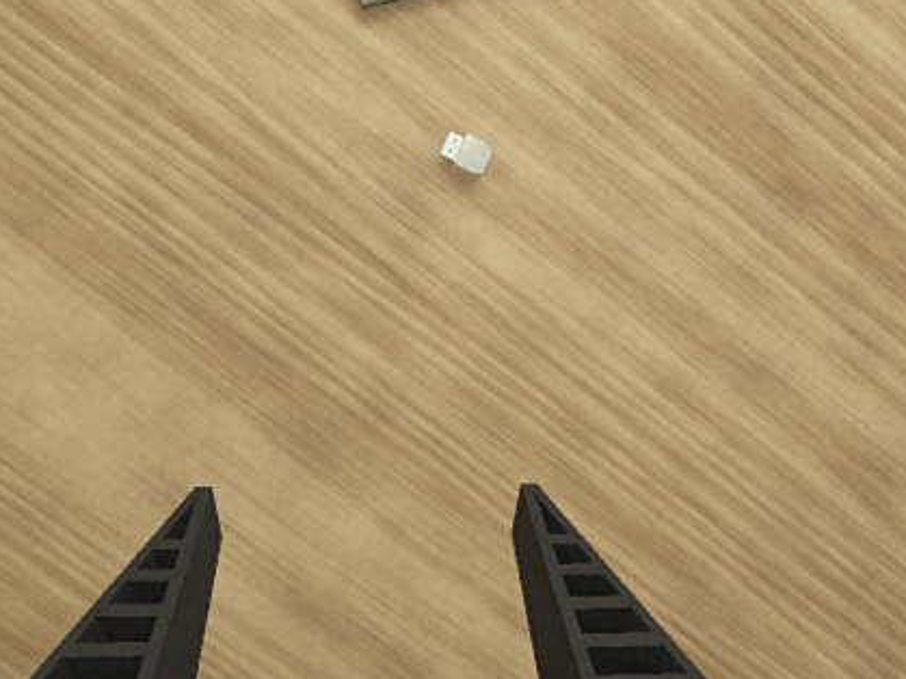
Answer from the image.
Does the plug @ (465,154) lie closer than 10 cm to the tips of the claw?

No

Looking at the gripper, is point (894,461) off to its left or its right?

Right

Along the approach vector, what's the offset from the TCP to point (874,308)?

About 24.3 cm

